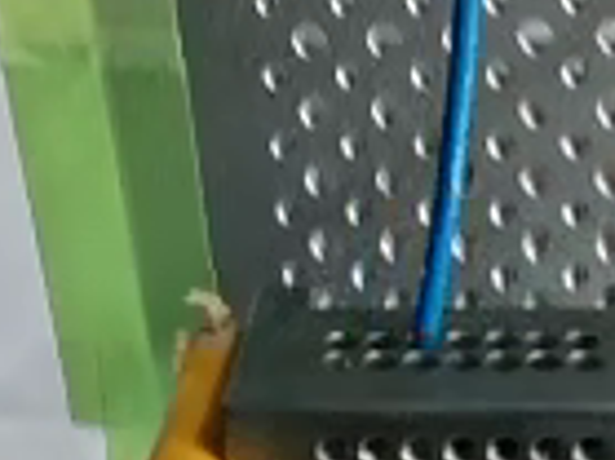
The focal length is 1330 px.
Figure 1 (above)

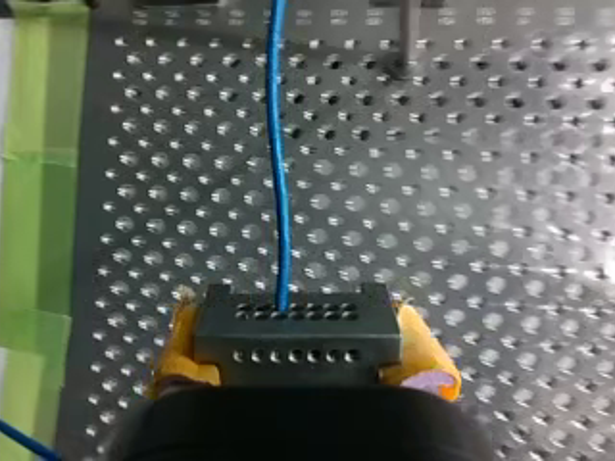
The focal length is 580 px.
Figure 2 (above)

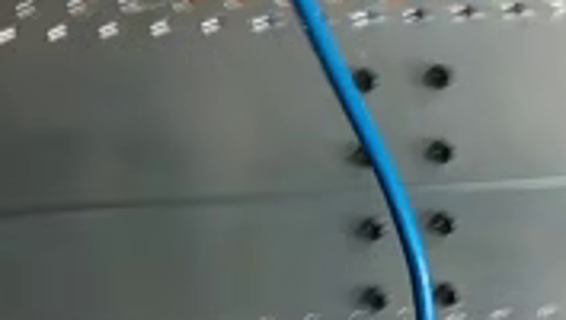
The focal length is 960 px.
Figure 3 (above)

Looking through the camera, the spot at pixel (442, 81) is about 388 mm away.
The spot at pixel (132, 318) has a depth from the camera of 414 mm.
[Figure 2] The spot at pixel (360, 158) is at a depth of 331 mm.
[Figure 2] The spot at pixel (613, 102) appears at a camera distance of 312 mm.
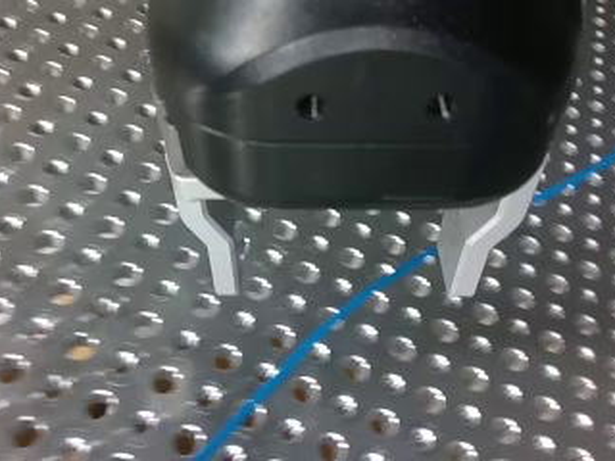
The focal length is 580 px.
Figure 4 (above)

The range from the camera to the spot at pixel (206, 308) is 197 mm.
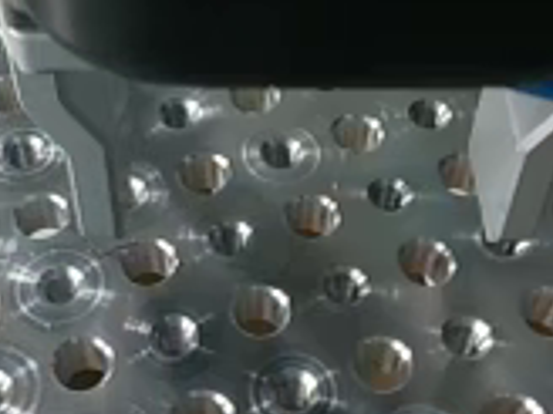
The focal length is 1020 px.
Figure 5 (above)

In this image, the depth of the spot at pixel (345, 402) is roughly 152 mm.
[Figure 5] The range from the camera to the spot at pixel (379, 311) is 161 mm.
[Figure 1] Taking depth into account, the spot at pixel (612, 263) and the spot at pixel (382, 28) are 91 mm apart.
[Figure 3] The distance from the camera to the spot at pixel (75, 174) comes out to 411 mm.
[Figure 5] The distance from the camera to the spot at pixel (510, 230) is 160 mm.
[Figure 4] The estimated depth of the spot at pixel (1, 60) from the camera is 234 mm.
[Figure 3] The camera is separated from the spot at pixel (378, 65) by 393 mm.
